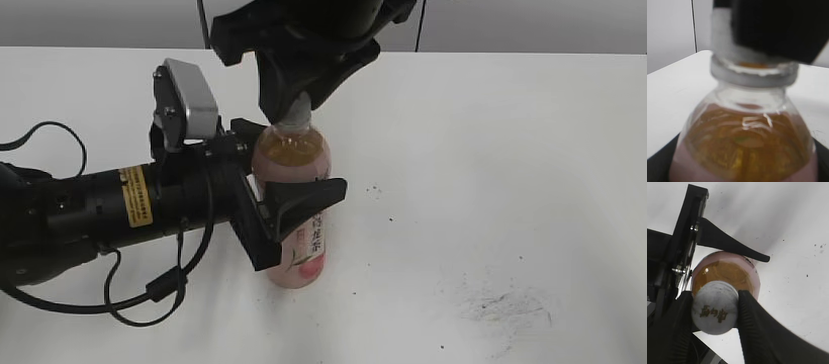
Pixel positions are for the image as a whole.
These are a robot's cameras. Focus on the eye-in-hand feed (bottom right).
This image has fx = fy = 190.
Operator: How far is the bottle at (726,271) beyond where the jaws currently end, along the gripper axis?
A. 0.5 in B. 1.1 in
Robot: B. 1.1 in
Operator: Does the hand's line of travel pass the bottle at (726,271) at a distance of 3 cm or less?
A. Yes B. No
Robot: A. Yes
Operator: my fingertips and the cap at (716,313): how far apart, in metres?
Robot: 0.017 m.
